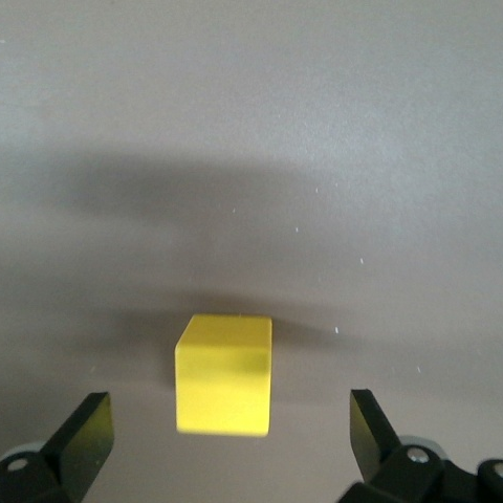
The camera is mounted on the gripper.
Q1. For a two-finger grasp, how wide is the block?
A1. about 4.9 cm

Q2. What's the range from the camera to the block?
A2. about 20.6 cm

